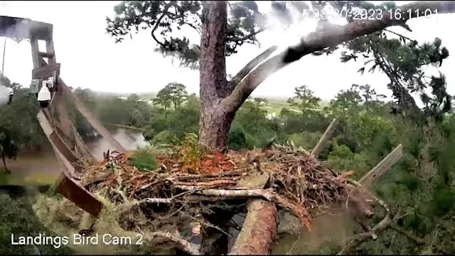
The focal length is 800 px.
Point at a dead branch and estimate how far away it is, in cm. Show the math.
Location: (268, 197)
Edge pixels: (198, 192), (308, 213)
Span in the image = √((308 − 198)² + (213 − 192)²) = 112 px
Physical span ≈ 68.5 cm
Distance = focal length × physical span / span in the image = 800 × 68.5 / 112 = 489.3 cm
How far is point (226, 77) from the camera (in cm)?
650.4
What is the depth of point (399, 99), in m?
5.704
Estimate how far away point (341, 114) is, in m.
6.239
